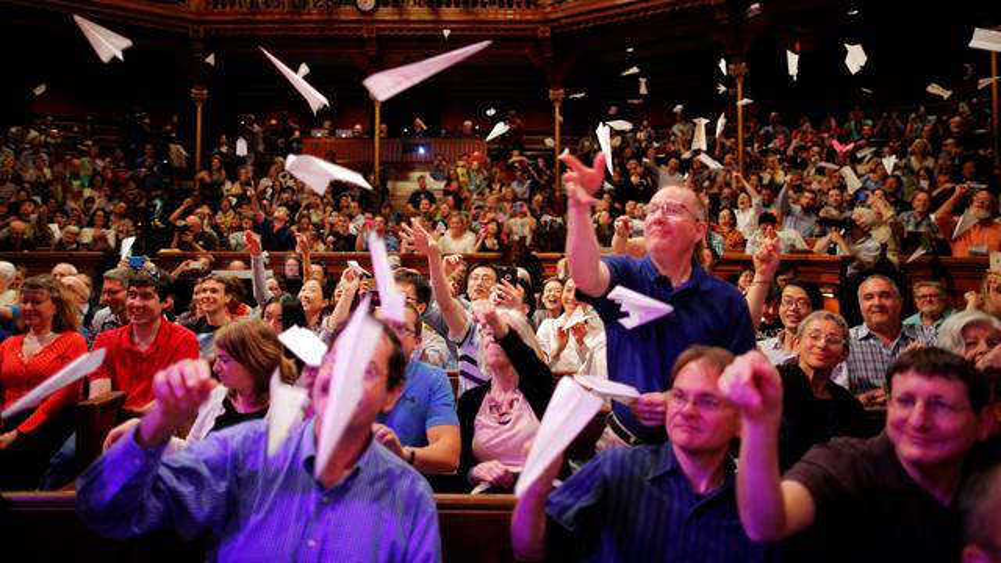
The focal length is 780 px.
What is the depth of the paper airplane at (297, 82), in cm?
228.3
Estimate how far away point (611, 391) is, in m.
1.725
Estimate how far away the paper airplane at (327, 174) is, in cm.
172.9
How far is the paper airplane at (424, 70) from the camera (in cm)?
185.8
